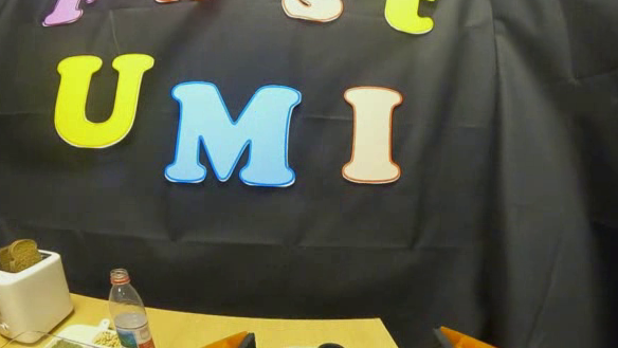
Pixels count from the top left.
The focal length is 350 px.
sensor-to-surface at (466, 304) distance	30 inches
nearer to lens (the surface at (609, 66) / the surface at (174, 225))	the surface at (609, 66)
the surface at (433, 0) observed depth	38 inches
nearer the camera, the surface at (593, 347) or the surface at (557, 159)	the surface at (593, 347)
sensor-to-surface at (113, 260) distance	32 inches
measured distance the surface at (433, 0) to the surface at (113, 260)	54 inches
